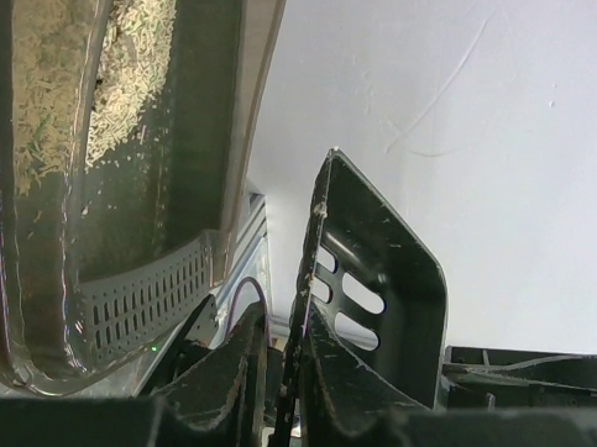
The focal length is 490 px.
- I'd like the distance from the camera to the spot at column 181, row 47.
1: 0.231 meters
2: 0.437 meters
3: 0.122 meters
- 2: 0.437 meters
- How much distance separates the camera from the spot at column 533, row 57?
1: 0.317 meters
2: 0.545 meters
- 2: 0.545 meters
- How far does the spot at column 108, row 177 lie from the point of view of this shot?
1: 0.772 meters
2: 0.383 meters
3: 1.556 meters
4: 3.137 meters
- 2: 0.383 meters
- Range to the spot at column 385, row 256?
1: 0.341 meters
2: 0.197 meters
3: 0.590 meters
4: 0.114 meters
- 2: 0.197 meters
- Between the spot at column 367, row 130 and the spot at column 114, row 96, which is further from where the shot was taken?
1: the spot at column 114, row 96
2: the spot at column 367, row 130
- 2: the spot at column 367, row 130
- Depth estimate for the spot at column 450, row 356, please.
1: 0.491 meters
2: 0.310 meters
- 2: 0.310 meters
